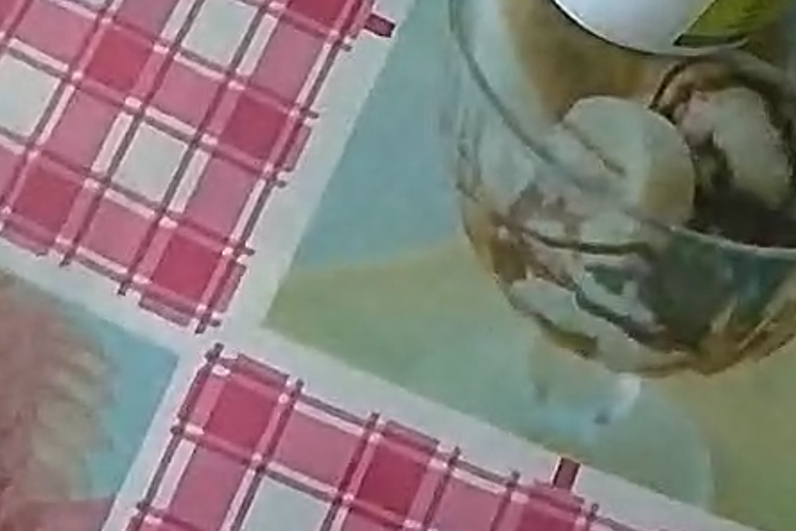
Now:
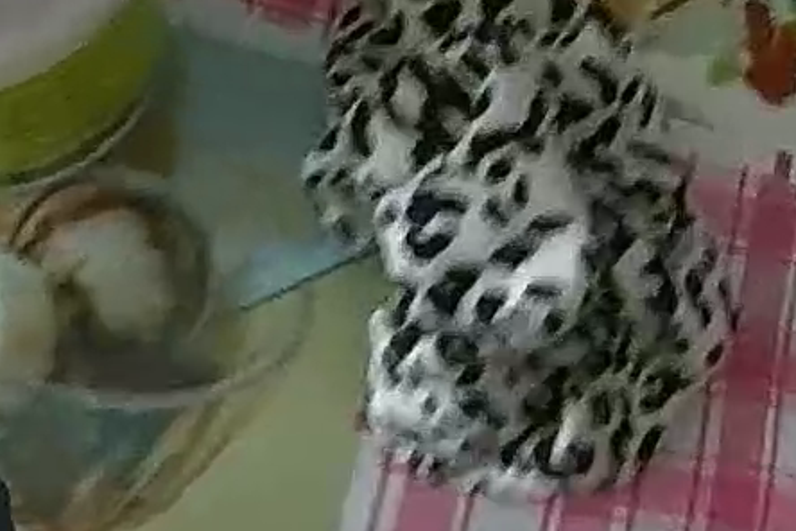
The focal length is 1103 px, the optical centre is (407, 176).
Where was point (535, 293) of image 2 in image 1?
out of view
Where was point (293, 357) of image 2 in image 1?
out of view
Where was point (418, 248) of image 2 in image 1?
out of view
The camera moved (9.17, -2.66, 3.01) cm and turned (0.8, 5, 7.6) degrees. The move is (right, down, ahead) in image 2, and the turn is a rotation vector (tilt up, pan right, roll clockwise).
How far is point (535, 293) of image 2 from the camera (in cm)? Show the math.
Same point in image 1: out of view, so can't triangulate
Depth by eye ≈ 15.0 cm
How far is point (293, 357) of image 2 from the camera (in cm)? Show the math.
Same point in image 1: out of view, so can't triangulate
Depth by eye ≈ 17.4 cm
